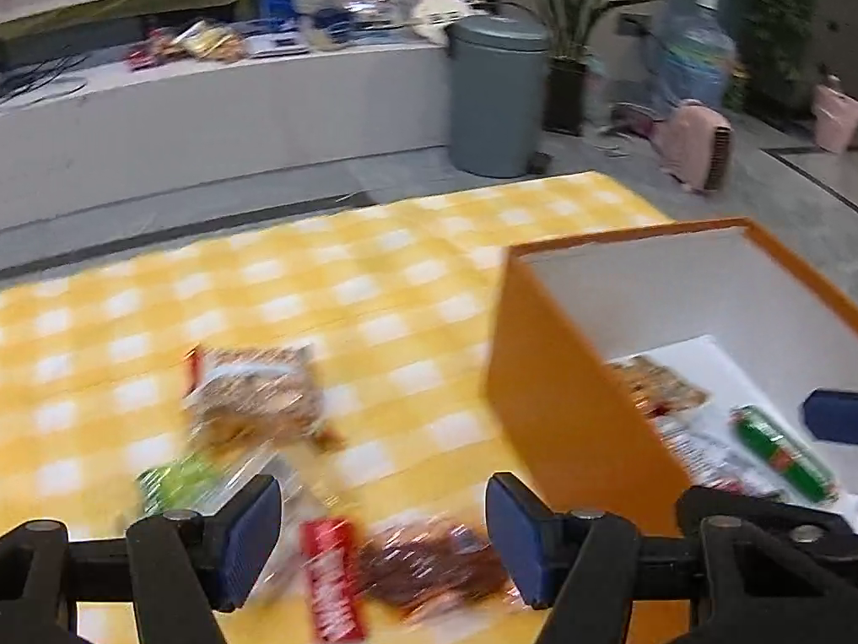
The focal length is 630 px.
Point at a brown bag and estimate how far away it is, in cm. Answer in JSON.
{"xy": [254, 395], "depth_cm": 35.9}
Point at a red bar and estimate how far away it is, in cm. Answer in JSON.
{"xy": [331, 581], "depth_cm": 29.3}
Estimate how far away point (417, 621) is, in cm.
29.0
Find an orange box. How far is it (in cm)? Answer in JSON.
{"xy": [558, 399], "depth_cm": 31.2}
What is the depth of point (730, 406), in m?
0.405
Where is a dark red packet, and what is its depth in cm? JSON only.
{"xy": [431, 564], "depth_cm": 30.2}
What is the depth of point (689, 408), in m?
0.369
